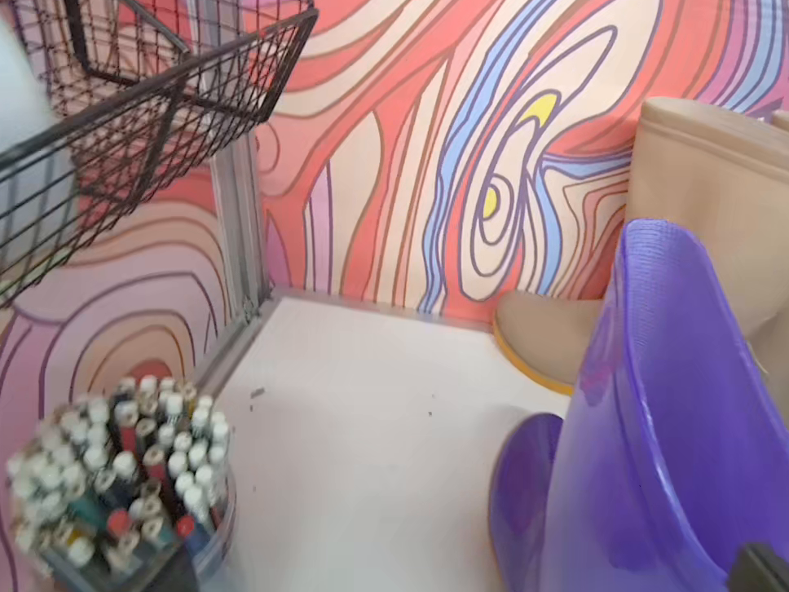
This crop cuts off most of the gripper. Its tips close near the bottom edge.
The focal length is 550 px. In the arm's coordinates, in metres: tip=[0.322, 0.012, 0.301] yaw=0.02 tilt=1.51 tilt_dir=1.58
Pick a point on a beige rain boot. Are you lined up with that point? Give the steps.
Beige rain boot: at (754, 187)
Going straight down, the gripper lands: below the image
Gap right in the image ≈ 0.212 m
Gap up in the image ≈ 0.300 m
Image right, in the arm's axes = (cos(yaw), sin(yaw)) = (cos(0.02), sin(0.02)) = (1.000, 0.020)
Image up, in the arm's axes = (-sin(yaw), cos(yaw)) = (-0.020, 1.000)
Move = gap right × image right + gap up × image up = 0.212 × (1.000, 0.020) + 0.300 × (-0.020, 1.000) = (0.206, 0.304) m
Target = tip + move = (0.322, 0.012) + (0.206, 0.304) = (0.528, 0.316) m
Length of the move = √(0.206² + 0.304²) = 0.367 m
Lined up (within 0.02 m)? 0.367 ≥ 0.02, so no
